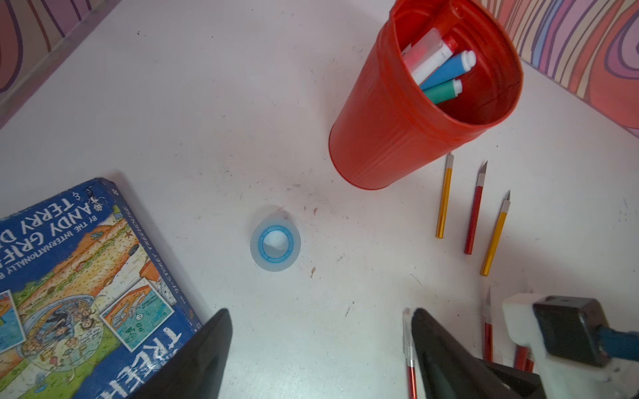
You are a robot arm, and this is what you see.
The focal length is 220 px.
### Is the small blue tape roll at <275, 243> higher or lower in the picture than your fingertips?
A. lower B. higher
B. higher

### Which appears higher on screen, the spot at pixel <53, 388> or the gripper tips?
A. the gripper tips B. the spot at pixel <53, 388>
A. the gripper tips

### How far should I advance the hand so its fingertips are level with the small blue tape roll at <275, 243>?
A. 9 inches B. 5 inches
B. 5 inches

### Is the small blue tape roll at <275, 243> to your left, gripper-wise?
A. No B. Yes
B. Yes

